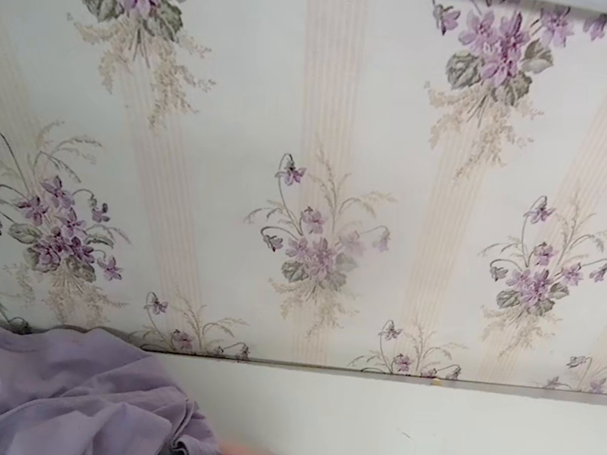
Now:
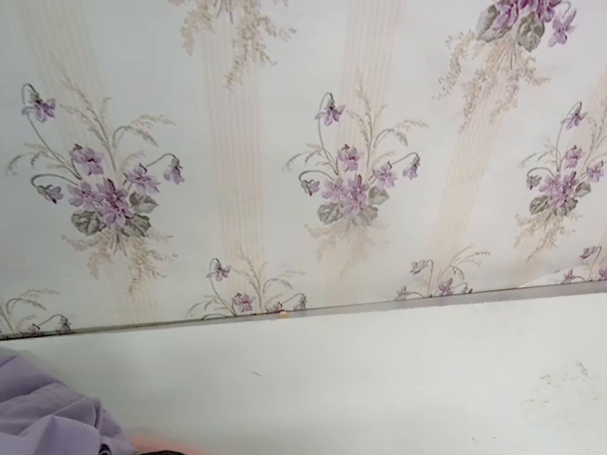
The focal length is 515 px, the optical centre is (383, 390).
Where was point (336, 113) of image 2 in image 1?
[545, 214]
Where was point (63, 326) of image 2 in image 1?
[243, 353]
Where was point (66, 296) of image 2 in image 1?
[254, 329]
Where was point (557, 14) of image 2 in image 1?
out of view
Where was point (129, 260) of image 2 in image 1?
[317, 308]
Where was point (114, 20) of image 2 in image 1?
[378, 114]
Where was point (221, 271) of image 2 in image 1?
[392, 332]
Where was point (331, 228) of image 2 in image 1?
[505, 312]
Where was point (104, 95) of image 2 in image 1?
[347, 171]
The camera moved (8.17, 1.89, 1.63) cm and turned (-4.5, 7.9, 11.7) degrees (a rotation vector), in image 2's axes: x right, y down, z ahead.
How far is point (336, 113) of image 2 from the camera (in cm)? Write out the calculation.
In image 1: (545, 214)
Lens distortion: small, but non-square pixels can throw off triangulation
Estimated depth ≈ 42.3 cm
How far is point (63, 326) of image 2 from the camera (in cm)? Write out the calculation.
In image 1: (243, 353)
Lens distortion: small
Corrected for the turn = (243, 353) rotated by (4.5, -7.9, -11.7) degrees = (153, 348)
Disparity in x = 153 - 63 = 90 px
Pixels from centre = 153 - 383 = -230 px
Depth = (focal length · move right - pixels from centre · move ahead) / disparity = (515 · 8.17 - (-230) · 1.63) / 90 = (4207.55 - (-374.9)) / 90 = 4582.45 / 90 = 50.9 cm
